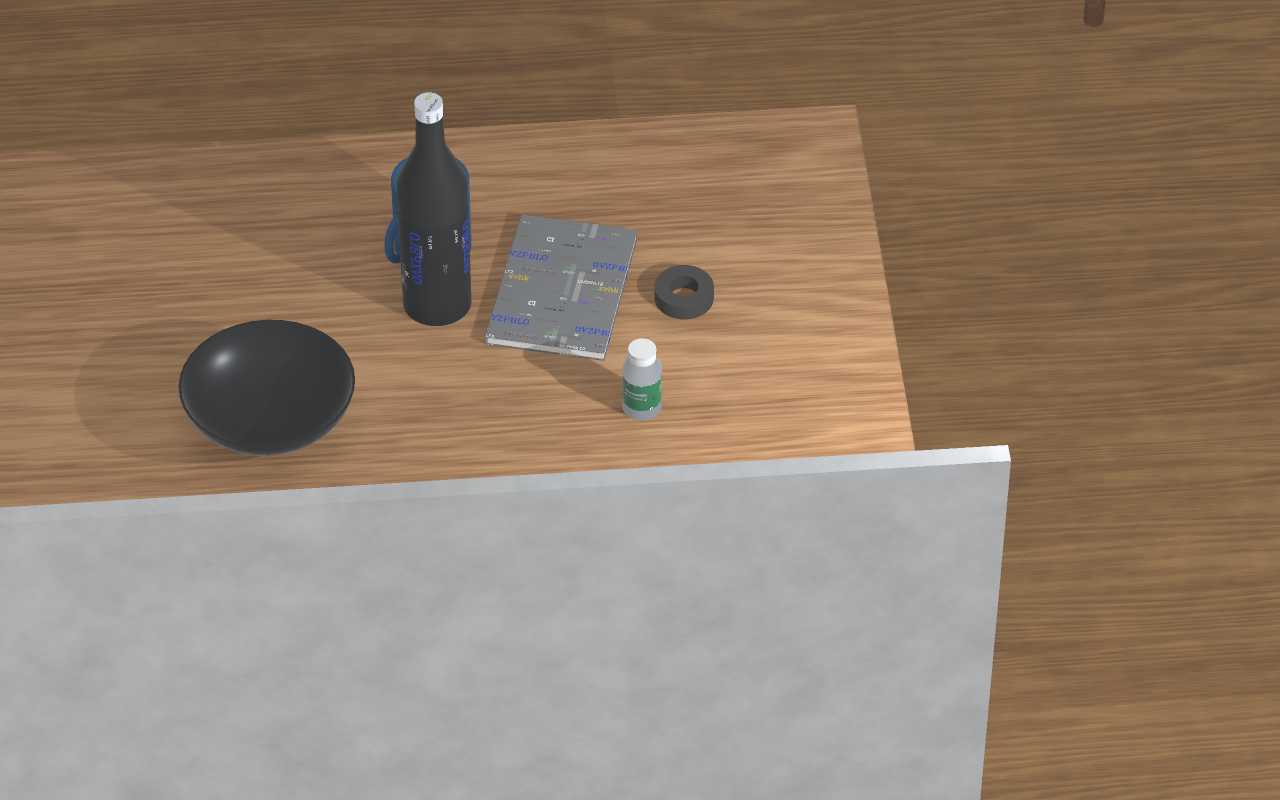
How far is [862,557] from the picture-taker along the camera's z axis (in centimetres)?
430.6

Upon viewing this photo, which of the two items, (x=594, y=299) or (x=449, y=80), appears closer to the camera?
(x=594, y=299)

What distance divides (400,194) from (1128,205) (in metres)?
1.515

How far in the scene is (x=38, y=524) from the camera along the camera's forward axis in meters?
4.174

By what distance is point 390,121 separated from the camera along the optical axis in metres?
6.200

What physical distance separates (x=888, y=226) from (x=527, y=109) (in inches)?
21.10

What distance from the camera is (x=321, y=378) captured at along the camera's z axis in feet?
16.152

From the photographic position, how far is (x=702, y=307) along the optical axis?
500.4 cm

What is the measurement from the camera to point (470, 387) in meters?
4.937

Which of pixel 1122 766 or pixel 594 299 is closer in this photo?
pixel 594 299

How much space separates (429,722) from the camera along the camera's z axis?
4430 mm

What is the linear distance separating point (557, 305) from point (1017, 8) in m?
1.555

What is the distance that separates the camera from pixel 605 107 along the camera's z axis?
244.89 inches

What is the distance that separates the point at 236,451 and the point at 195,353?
5.37 inches

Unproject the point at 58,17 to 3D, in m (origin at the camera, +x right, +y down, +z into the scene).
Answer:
(-0.812, -0.534, 6.344)

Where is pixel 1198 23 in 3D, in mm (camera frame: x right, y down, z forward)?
(779, -525, 6340)
